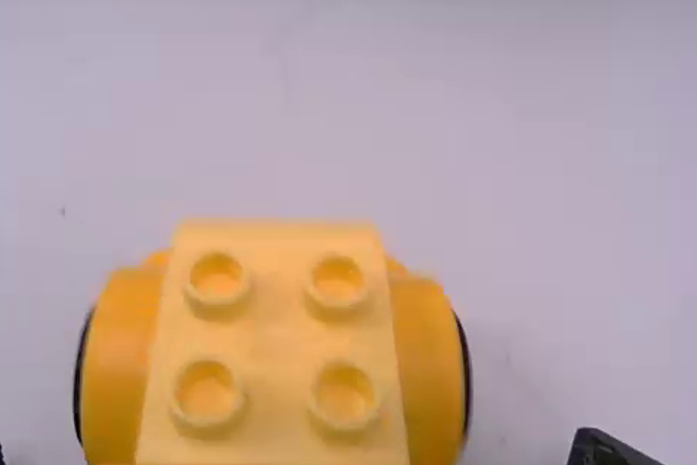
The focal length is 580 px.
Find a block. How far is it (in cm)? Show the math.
Location: (273, 376)
Opposite edges: (151, 347), (394, 347)
Span in pixels = 394 - 151 = 243 px
Actual span ≈ 3.1 cm
Distance = focal length * actual span / span in pixels = 580 * 3.1 / 243 = 7.4 cm
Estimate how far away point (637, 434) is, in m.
0.11
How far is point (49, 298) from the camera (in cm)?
12.8
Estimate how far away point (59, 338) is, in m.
0.12
